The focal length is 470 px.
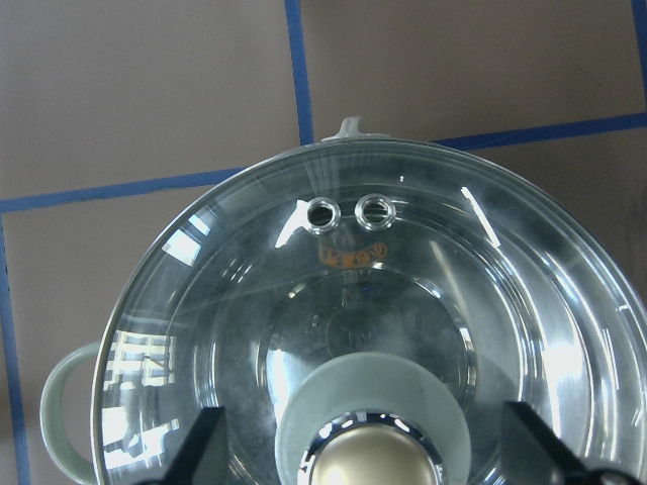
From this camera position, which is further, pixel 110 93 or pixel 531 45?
pixel 110 93

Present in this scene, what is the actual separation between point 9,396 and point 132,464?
8.23 inches

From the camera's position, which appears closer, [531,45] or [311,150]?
[311,150]

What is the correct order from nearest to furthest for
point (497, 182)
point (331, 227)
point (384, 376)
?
point (384, 376), point (497, 182), point (331, 227)

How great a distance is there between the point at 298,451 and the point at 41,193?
30.1 centimetres

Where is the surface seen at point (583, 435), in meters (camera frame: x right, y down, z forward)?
(0.114, 0.088, 0.209)

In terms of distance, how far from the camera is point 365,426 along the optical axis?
0.144 meters

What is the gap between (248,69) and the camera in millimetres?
338

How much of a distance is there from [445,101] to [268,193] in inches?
6.80

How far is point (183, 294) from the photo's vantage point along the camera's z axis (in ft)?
0.725

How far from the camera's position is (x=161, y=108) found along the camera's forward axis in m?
0.342

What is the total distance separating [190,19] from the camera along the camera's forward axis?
34.1cm

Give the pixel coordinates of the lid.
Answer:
[403,284]

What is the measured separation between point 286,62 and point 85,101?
6.03 inches

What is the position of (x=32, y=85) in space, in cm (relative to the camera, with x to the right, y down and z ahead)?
(-22.4, -11.6, 35.0)

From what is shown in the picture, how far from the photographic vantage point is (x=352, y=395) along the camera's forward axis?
0.154 m

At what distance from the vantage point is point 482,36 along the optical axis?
0.325 m

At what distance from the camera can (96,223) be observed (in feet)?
1.133
